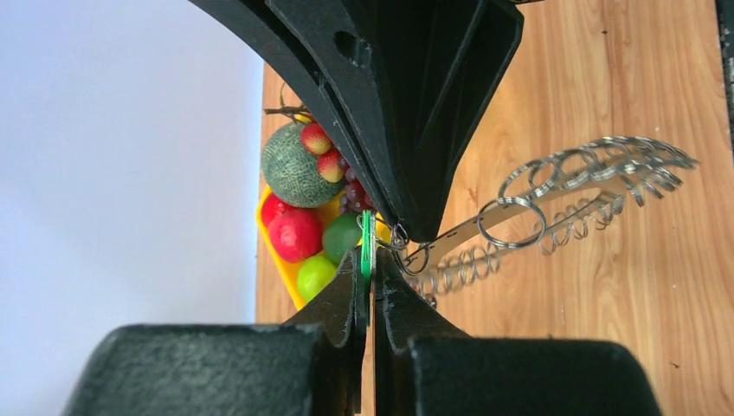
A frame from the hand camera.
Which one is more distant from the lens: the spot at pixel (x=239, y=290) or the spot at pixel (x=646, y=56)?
spot at pixel (x=239, y=290)
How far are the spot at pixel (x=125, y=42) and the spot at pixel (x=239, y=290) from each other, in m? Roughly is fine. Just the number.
0.49
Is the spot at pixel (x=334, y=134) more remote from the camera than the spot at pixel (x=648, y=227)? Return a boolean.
False
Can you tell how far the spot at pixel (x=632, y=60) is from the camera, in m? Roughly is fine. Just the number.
0.30
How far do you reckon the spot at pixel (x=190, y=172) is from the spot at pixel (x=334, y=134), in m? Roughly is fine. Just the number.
0.68
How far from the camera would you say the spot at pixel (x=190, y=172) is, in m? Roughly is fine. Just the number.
0.71
